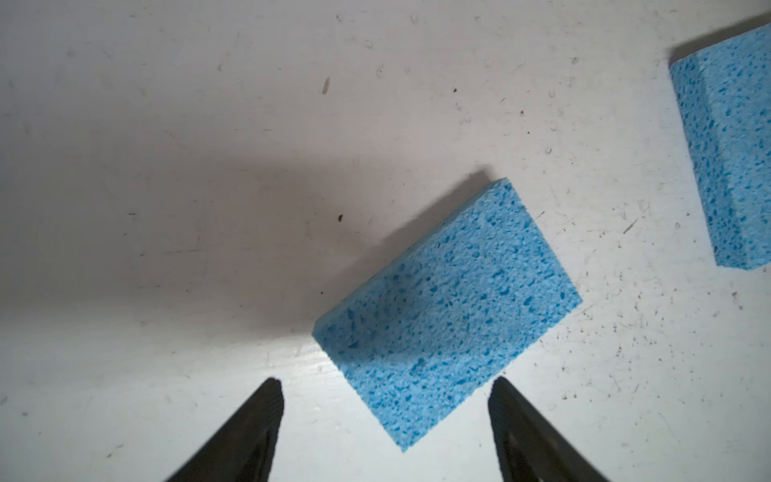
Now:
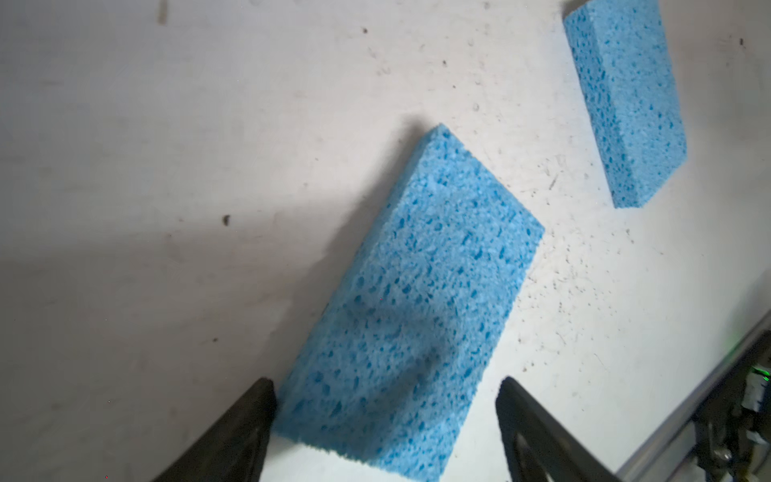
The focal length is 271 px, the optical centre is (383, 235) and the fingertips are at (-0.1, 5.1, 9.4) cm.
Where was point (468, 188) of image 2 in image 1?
[513, 235]
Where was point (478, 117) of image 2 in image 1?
[549, 159]
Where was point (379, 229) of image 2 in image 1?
[428, 237]
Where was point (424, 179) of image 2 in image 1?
[476, 214]
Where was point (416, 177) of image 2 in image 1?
[470, 210]
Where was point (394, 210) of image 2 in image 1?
[444, 228]
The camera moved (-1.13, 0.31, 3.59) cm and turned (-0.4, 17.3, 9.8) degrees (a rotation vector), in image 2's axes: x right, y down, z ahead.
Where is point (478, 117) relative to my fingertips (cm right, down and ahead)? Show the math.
In image 1: (549, 159)
Lens distortion: small
Corrected for the turn = (549, 159) rotated by (0.4, -17.3, -9.8) degrees = (439, 148)
Parallax in x = 439 - 478 = -39 px
Pixels from centre = 439 - 383 = 56 px
Depth = (focal length * move right - pixels from centre * move ahead) / parallax = (271 * (-1.13) - 56 * 3.59) / (-39) = (-306.23 - 201.04) / (-39) = -507.27 / (-39) = 13.0 cm
Right of the camera ≈ 4.5 cm
Down from the camera ≈ -5.3 cm
Offset = (right, down, depth) - fingertips = (4.5, -5.3, 13.0) - (-0.1, 5.1, 9.4) = (4.6, -10.4, 3.6) cm
Between the fingers? no
